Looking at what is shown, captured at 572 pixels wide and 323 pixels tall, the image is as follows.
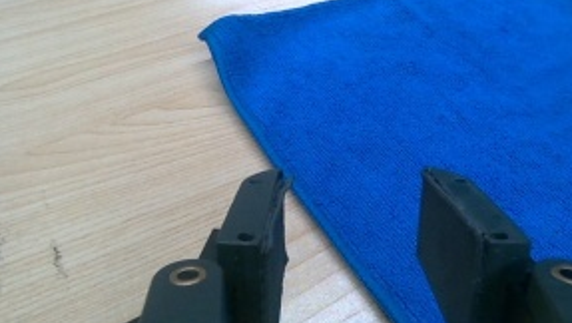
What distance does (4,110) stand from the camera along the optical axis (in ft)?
0.744

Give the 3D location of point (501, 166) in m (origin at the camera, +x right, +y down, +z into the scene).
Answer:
(0.102, 0.002, 0.199)

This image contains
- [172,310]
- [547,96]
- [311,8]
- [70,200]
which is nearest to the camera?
[172,310]

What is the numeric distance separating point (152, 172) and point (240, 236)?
0.443 feet

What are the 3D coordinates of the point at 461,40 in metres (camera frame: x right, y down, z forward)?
(0.109, -0.075, 0.265)

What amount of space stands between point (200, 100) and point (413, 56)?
4.97 inches

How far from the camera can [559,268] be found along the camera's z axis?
2.65 inches

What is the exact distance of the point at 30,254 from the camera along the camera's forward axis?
0.174 m

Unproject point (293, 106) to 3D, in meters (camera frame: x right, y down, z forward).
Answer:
(0.005, -0.028, 0.226)

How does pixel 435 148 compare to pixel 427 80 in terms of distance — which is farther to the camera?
pixel 427 80

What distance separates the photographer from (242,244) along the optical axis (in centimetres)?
7.3

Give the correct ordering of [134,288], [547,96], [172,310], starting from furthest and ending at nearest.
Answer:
[547,96]
[134,288]
[172,310]

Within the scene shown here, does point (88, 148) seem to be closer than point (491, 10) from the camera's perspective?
Yes

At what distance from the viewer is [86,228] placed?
0.181 m

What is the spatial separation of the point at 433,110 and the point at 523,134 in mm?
46

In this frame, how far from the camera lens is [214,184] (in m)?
0.196

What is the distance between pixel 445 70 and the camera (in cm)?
24.7

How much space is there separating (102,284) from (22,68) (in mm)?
150

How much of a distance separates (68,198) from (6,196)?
27 mm

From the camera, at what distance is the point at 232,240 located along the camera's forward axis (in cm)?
7.4

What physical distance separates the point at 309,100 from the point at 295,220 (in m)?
0.074

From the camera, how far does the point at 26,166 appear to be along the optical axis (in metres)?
0.203

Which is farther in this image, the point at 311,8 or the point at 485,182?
the point at 311,8
